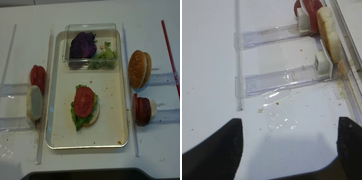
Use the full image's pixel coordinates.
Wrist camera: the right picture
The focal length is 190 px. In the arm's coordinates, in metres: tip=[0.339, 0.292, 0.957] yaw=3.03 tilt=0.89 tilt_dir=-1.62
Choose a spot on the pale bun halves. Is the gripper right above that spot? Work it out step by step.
Pale bun halves: at (330, 34)
Spot straight below the gripper: (297, 164)
Error right in the picture ≈ 0.049 m
Error up in the picture ≈ 0.147 m
Picture right, in the arm's axes = (cos(yaw), sin(yaw)) = (cos(3.03), sin(3.03)) = (-0.994, 0.111)
Picture up, in the arm's axes = (-sin(yaw), cos(yaw)) = (-0.111, -0.994)
Move = error right × picture right + error up × picture up = 0.049 × (-0.994, 0.111) + 0.147 × (-0.111, -0.994) = (-0.065, -0.141) m
New position = tip + move = (0.339, 0.292) + (-0.065, -0.141) = (0.274, 0.151) m
Length of the move = √((-0.065)² + (-0.141)²) = 0.155 m
Lined up (within 0.02 m)? 0.155 ≥ 0.02, so no
